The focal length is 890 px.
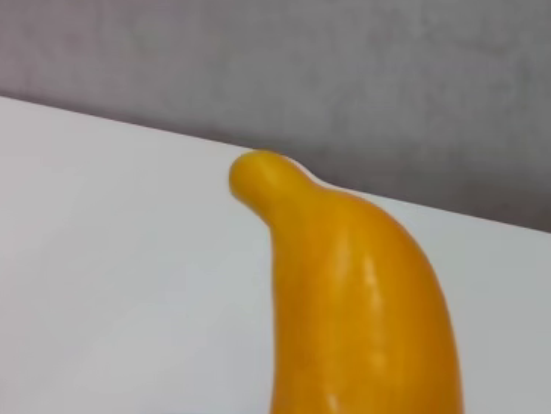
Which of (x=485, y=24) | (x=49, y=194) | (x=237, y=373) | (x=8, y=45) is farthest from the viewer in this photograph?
(x=8, y=45)

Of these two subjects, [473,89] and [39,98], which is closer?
[473,89]

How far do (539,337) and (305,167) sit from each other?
25.5 cm

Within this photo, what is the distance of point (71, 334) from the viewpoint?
1.685 feet

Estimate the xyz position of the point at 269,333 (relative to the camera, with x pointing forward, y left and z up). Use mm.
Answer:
(500, 3, -71)

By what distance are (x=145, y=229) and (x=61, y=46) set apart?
235mm

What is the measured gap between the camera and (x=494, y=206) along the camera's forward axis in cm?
62.4

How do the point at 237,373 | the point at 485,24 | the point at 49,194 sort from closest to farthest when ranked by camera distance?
the point at 237,373 → the point at 485,24 → the point at 49,194

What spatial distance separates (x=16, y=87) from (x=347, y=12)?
0.364 m

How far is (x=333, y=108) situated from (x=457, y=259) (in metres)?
0.160

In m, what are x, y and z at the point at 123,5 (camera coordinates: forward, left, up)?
(0.699, 0.118, 0.156)

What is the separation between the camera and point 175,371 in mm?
478

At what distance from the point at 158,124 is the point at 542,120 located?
32.3 centimetres

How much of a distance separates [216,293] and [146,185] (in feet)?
0.511

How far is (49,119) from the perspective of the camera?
30.77 inches

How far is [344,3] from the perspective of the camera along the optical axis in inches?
23.49

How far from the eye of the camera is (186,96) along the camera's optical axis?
0.717 metres

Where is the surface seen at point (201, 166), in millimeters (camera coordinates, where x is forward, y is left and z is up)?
(681, 56, 31)

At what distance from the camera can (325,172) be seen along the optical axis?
686 millimetres

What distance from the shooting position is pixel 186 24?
26.63 inches

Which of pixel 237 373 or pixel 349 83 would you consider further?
pixel 349 83

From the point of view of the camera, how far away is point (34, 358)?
0.497m

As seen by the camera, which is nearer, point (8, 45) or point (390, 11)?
point (390, 11)
